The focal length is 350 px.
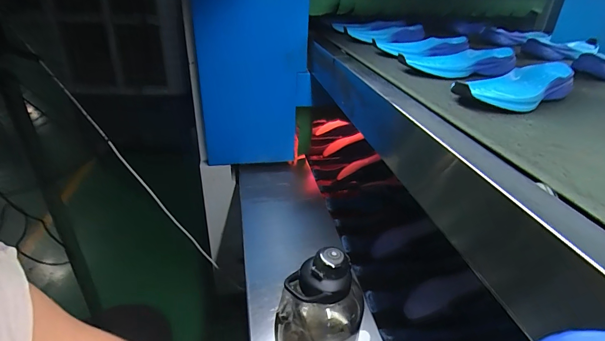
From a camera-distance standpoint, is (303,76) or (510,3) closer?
(303,76)

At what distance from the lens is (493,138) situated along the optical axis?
42.2 cm

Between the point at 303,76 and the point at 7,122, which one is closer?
the point at 7,122

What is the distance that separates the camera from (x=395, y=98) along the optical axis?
552 millimetres

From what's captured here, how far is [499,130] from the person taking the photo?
44.8 centimetres

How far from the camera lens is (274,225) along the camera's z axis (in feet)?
2.891

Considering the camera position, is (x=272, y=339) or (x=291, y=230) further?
(x=291, y=230)

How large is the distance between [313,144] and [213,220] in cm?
45.2

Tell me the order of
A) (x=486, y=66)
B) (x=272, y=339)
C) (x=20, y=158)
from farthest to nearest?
(x=20, y=158), (x=486, y=66), (x=272, y=339)

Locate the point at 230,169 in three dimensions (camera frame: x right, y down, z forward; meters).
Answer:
(-0.217, -0.003, 1.046)

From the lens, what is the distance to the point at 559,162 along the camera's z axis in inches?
14.99

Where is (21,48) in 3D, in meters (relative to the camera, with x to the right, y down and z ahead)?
(-0.582, -0.252, 0.721)

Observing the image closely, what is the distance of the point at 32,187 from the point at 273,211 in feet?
1.871

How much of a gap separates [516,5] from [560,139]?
3.171ft

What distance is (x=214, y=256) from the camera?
3.983ft

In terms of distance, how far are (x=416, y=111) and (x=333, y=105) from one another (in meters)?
0.542

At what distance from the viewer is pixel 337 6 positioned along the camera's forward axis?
1.010m

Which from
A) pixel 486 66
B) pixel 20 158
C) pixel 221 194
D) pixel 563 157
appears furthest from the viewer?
pixel 221 194

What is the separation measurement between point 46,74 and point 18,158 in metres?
0.211

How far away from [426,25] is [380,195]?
0.689 metres

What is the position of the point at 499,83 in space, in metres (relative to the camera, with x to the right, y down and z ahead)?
(0.331, -0.146, 0.585)

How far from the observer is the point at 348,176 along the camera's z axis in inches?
45.20

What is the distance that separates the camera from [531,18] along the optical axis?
1189mm
